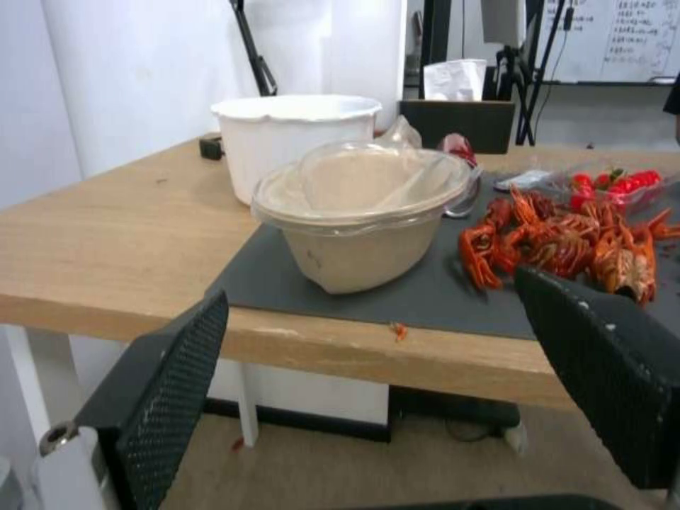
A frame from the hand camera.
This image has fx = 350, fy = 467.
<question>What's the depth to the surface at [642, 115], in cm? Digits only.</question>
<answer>252.8</answer>
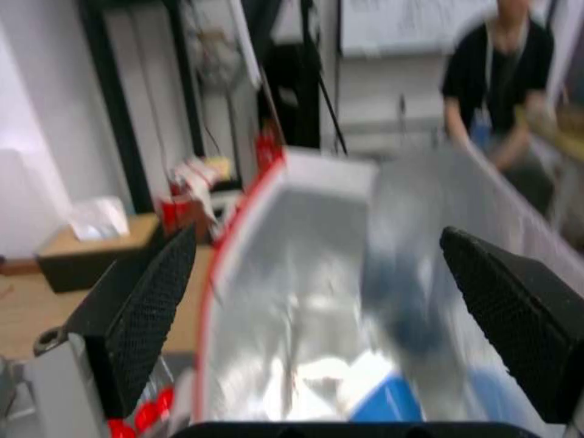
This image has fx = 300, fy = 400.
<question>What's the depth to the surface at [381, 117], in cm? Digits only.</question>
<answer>275.4</answer>
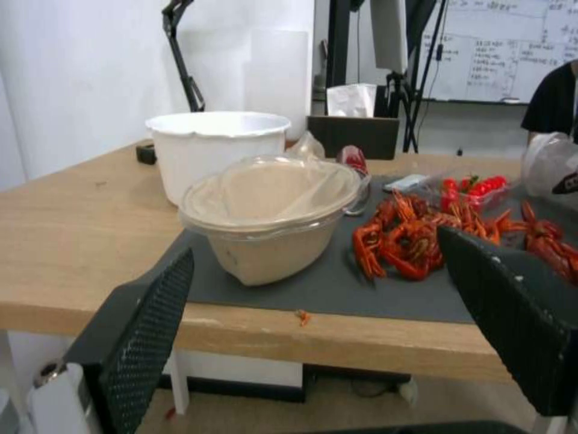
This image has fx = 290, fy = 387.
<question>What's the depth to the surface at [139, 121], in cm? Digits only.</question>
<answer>88.3</answer>
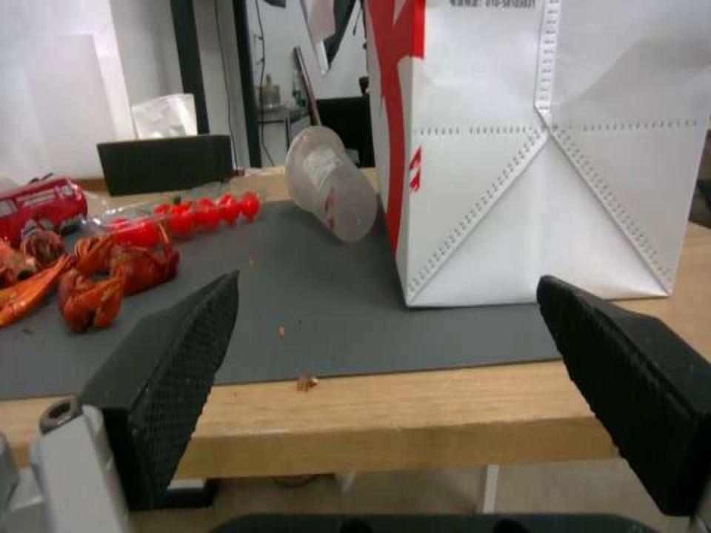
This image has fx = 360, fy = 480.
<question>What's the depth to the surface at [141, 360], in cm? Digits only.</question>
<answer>7.8</answer>
